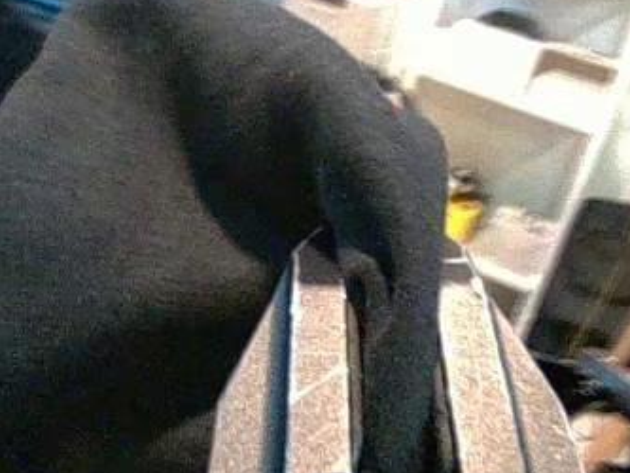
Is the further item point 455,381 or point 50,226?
point 50,226

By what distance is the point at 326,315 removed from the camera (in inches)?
3.01

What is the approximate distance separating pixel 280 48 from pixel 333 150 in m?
0.03

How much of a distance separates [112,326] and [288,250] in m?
0.03

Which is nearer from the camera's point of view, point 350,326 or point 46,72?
point 350,326

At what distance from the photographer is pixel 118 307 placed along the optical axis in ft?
0.34

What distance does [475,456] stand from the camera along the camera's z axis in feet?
0.22

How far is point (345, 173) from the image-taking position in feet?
0.29

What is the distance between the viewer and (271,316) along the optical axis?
0.08m

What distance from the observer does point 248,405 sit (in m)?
0.07

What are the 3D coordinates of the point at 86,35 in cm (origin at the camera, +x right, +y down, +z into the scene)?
(-3.8, -3.3, 12.3)

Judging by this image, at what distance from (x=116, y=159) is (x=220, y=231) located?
0.065 feet

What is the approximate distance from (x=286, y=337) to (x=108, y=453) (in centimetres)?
4.4

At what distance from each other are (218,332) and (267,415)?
39 millimetres

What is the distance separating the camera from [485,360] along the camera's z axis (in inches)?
2.90

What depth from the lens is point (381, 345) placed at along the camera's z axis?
0.07m

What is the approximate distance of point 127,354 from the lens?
4.08 inches

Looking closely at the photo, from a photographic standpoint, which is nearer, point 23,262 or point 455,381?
point 455,381

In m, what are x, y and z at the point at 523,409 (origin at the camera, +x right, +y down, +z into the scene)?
(0.018, 0.015, 0.070)

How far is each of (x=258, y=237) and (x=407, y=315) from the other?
3.6 cm

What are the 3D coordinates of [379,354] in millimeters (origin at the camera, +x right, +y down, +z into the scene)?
(6, 11, 74)
